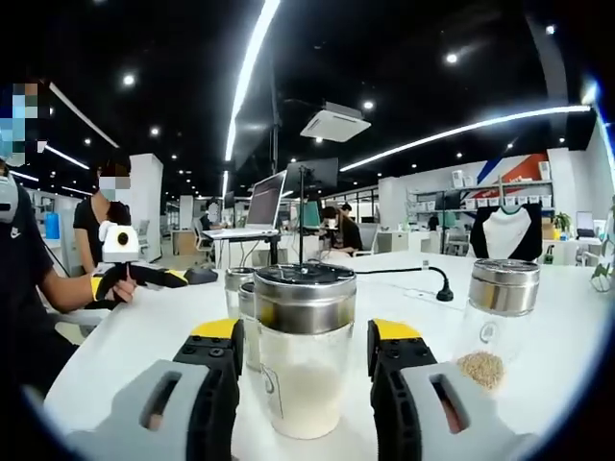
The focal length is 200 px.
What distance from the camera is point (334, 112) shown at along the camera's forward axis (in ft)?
8.508

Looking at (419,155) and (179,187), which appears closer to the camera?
(419,155)

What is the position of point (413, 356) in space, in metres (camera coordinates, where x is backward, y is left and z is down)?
(-0.061, -0.043, 0.051)

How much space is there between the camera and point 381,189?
18.388ft

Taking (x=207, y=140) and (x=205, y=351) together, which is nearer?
(x=205, y=351)

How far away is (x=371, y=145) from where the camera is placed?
14.246ft

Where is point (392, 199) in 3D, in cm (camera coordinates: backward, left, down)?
(-537.5, -247.5, -88.5)

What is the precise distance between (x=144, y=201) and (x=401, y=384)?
4.874 m

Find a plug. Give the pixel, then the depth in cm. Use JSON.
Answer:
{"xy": [444, 293], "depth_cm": 30.1}

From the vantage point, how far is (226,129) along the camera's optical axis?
359.1 centimetres

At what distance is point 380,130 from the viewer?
3632 millimetres

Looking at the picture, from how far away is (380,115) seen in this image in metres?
3.144

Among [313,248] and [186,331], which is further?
[313,248]

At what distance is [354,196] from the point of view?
5912 mm

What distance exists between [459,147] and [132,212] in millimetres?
7572

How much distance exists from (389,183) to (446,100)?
3335 millimetres

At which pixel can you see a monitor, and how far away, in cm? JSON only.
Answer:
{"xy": [264, 200], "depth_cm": 88.2}

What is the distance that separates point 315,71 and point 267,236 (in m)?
2.605

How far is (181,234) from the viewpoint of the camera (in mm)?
4884
